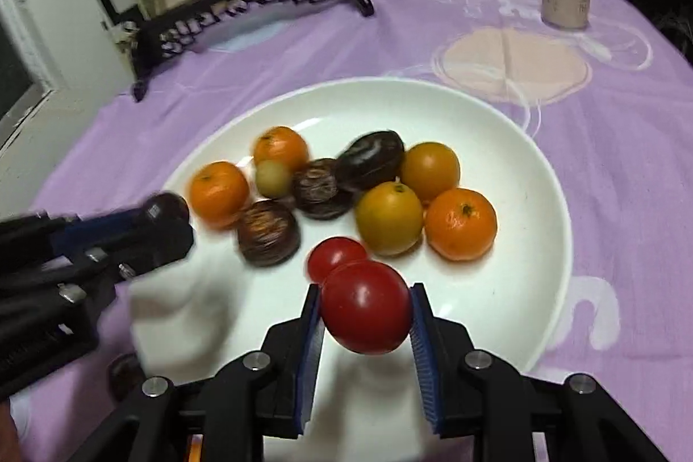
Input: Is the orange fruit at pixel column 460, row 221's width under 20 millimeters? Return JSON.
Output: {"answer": false}
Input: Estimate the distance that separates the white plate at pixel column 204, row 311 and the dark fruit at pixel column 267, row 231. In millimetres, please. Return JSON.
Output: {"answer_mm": 64}
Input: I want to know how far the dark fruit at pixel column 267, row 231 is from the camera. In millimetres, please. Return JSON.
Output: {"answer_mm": 190}
